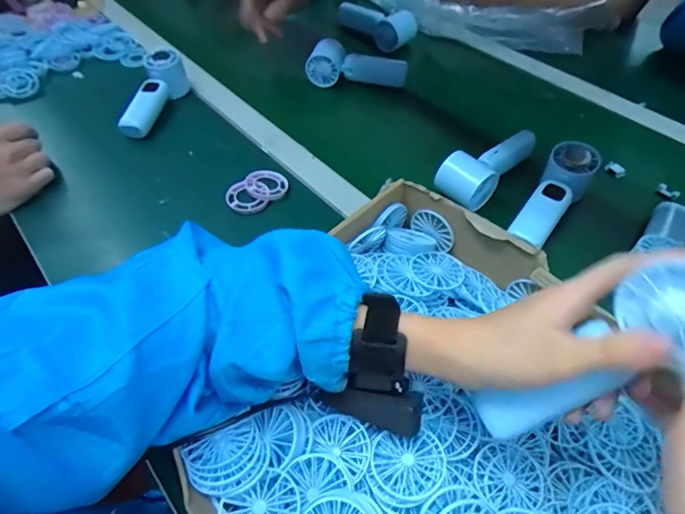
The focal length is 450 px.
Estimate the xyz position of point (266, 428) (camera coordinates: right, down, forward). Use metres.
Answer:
(-0.055, 0.124, 0.325)

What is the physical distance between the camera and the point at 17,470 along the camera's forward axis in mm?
206

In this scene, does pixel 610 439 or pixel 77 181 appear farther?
pixel 77 181

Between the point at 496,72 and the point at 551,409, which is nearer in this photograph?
the point at 551,409

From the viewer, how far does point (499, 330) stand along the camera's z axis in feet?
0.90

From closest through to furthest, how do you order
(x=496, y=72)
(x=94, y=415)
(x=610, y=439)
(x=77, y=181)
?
(x=94, y=415) → (x=610, y=439) → (x=77, y=181) → (x=496, y=72)

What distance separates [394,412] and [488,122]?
985 millimetres

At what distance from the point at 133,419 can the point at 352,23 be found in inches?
32.01

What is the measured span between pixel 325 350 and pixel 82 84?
2.089 feet

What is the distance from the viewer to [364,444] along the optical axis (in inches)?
12.64

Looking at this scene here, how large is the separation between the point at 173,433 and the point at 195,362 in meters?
0.05

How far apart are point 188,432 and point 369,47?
83.3 centimetres

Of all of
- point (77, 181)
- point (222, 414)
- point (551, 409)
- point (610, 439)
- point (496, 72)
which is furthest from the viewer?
point (496, 72)

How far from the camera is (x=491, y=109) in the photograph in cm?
109.6

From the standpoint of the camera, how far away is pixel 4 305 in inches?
10.20

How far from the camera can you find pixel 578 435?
35.3 centimetres

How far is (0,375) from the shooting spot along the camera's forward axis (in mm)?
215

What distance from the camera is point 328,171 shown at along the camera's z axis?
63.2 centimetres

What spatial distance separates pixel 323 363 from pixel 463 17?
795 millimetres

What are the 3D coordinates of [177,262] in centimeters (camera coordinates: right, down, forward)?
(-10.8, 0.4, 29.5)

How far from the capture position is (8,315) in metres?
0.25

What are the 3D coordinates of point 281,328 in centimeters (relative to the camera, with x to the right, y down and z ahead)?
(-3.9, 4.5, 28.6)
